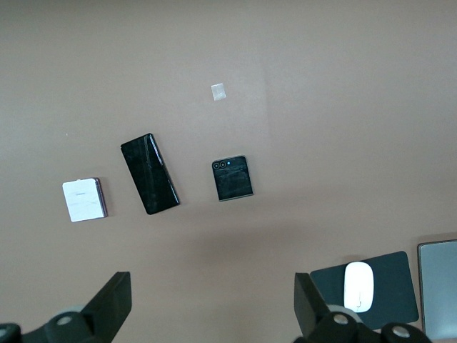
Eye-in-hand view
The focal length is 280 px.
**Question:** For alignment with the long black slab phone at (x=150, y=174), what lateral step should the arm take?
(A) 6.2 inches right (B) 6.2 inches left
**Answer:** B

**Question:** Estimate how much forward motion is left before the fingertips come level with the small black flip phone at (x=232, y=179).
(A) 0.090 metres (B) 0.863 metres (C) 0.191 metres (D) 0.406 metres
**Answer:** D

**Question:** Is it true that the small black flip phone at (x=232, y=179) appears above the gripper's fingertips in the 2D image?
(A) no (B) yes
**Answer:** B

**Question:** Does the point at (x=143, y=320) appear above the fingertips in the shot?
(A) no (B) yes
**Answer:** A

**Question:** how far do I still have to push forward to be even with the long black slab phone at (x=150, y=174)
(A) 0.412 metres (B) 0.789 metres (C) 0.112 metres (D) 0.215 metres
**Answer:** A

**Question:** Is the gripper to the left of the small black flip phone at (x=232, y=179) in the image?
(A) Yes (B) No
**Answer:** A

